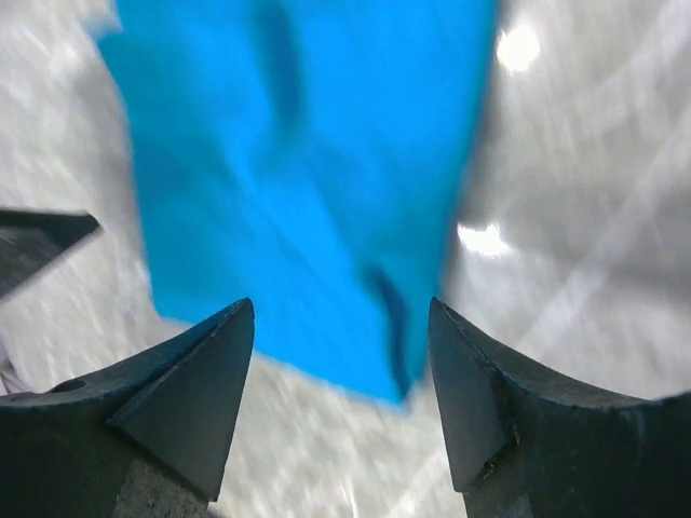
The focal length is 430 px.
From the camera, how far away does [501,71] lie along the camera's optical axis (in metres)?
0.156

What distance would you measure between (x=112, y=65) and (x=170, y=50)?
0.049 metres

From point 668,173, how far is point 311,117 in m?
0.140

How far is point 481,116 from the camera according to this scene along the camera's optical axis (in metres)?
0.165

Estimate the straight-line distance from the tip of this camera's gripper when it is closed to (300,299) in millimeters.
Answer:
79

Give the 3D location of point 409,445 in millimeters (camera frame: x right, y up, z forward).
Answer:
(33, -111, 248)

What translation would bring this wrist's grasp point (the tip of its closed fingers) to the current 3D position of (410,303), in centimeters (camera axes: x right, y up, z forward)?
(3.2, -0.4, 5.2)

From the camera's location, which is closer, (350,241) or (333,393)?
(350,241)

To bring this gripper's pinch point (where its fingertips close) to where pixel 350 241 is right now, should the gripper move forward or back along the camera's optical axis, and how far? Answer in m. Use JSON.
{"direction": "forward", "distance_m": 0.046}

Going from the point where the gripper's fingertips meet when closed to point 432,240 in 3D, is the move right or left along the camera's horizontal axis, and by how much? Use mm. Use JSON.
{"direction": "right", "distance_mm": 40}

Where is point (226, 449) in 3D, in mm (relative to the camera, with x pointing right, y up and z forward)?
(-36, -54, 119)

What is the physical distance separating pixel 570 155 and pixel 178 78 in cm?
20.2

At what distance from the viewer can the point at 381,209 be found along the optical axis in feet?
0.621

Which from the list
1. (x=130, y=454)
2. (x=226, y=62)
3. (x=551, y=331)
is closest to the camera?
(x=130, y=454)

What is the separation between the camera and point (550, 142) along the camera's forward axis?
15.6 centimetres

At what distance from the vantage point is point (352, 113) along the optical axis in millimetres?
185

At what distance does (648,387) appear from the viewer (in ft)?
0.549

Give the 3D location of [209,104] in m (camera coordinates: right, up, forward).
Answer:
(-0.076, 0.081, 0.223)

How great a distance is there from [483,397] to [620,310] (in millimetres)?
112

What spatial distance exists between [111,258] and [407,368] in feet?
0.903

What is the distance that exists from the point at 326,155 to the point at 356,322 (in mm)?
81

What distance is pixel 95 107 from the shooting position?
0.292 metres

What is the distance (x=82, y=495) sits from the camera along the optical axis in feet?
0.201

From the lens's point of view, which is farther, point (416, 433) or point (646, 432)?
point (416, 433)

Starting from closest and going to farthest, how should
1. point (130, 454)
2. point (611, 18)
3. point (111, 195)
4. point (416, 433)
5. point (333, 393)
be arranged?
point (130, 454) < point (611, 18) < point (416, 433) < point (333, 393) < point (111, 195)

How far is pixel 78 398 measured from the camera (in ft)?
0.206

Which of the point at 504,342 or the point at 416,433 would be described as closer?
the point at 504,342
